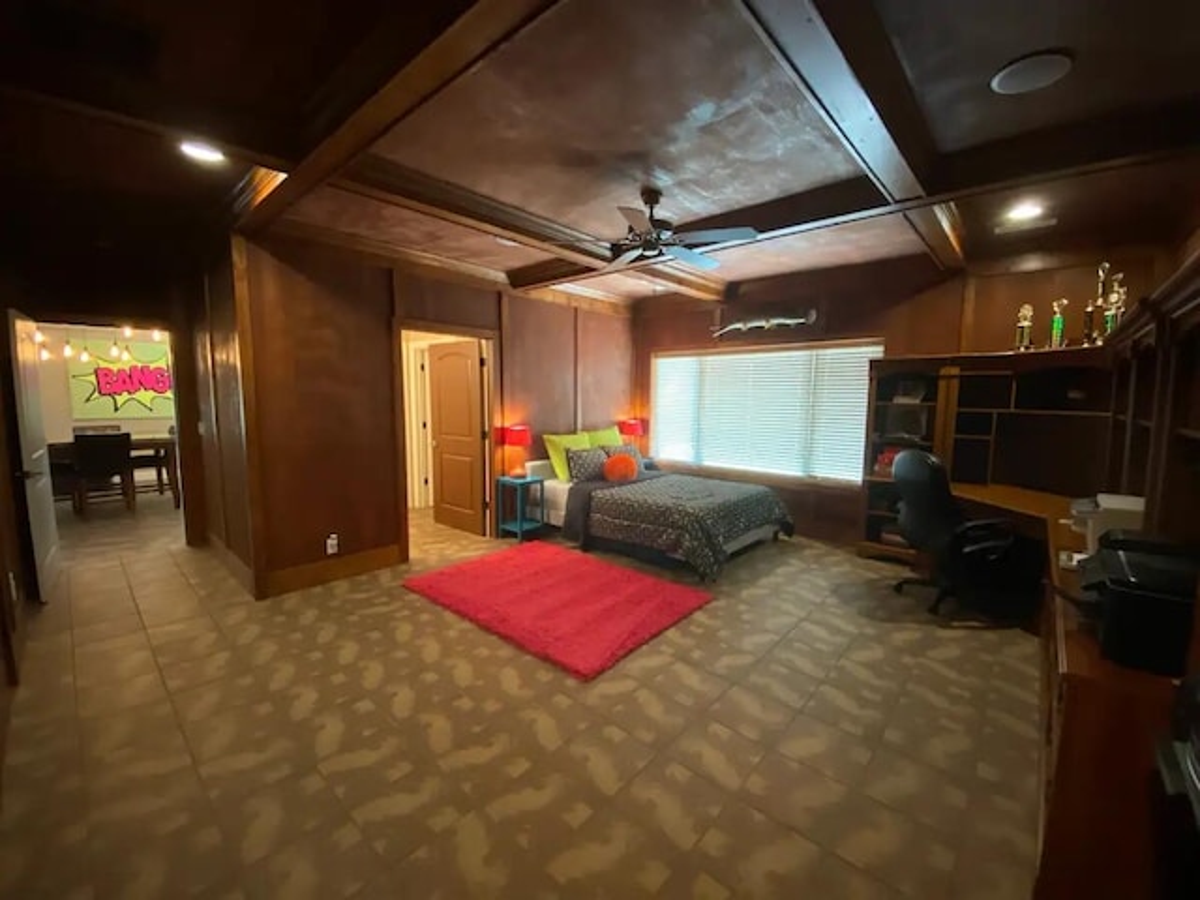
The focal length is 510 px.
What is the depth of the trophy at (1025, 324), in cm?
385.4
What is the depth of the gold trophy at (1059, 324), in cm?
368.0
